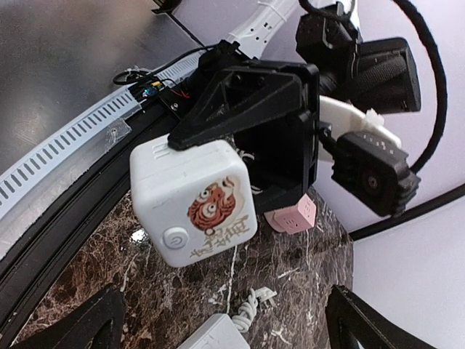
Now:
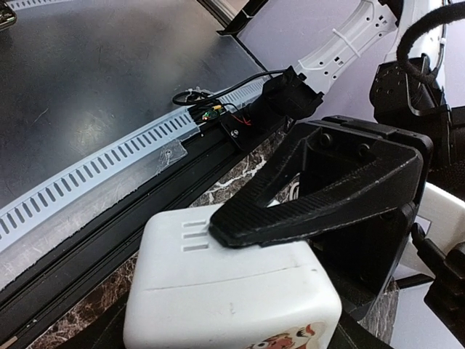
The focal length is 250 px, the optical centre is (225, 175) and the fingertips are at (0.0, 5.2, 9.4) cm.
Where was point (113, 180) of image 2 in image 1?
[66, 164]
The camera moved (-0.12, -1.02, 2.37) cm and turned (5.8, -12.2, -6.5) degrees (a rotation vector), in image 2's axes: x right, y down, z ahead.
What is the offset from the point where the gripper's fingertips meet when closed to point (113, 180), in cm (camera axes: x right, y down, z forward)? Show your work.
Match in image 1: (66, 164)
Lens distortion: too large to triangulate
Depth ≈ 28.2 cm
Right of the camera ≈ -13.6 cm
Down from the camera ≈ 0.7 cm
Offset = (right, down, depth) - fingertips = (-13.6, 0.7, 28.2) - (0.0, 5.2, 9.4) = (-13.6, -4.5, 18.8) cm
Would the fingertips close on that exact spot? no
